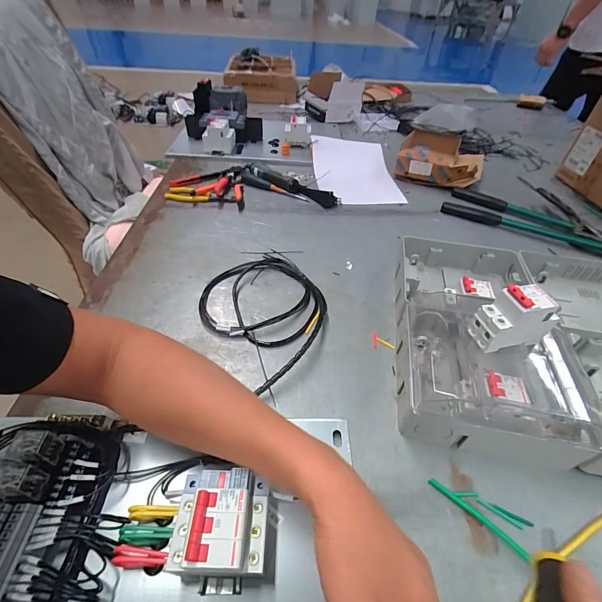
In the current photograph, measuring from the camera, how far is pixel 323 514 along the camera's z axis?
0.236 metres

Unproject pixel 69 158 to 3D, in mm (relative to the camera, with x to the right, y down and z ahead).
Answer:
(-589, -361, 833)

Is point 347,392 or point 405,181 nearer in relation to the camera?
point 347,392

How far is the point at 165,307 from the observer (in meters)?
0.523

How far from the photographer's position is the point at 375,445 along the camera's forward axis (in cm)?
39.6

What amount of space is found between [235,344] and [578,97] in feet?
6.968

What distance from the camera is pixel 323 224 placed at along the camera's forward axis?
0.729 metres

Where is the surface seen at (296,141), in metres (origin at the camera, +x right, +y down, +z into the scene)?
(-0.013, -0.451, 0.935)

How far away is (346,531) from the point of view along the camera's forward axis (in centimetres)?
22.8

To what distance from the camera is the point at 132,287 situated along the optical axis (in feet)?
1.827

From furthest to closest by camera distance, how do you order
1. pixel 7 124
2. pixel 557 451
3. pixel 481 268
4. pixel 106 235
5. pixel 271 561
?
pixel 106 235
pixel 7 124
pixel 481 268
pixel 557 451
pixel 271 561

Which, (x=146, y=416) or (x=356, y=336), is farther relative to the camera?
(x=356, y=336)

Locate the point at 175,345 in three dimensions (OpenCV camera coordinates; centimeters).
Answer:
(-12.6, 4.4, 32.9)

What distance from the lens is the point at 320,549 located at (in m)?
0.226

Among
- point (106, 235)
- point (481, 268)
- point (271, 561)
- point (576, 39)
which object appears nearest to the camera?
point (271, 561)

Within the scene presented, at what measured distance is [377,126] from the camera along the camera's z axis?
111.4cm

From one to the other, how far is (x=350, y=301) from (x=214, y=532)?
1.298ft

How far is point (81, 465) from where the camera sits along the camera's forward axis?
0.326 meters

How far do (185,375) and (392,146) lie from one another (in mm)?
1003

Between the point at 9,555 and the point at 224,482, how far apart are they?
0.577 ft

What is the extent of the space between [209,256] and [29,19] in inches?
29.81

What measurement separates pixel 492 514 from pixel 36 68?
1184 mm

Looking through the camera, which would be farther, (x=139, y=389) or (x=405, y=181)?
(x=405, y=181)
